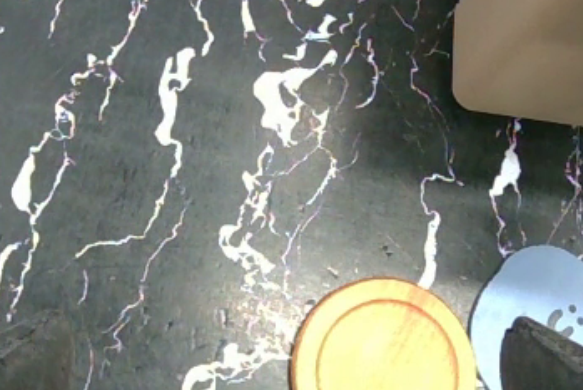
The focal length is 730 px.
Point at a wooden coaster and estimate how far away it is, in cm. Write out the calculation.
Location: (380, 362)
Opposite edges: (291, 374), (475, 374)
Span in the image = 475 - 291 = 184 px
Real span ≈ 8.9 cm
Depth = focal length × real span / span in the image = 730 × 8.9 / 184 = 35.3 cm
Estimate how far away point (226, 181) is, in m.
0.354
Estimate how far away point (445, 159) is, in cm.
37.5
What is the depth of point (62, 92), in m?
0.349
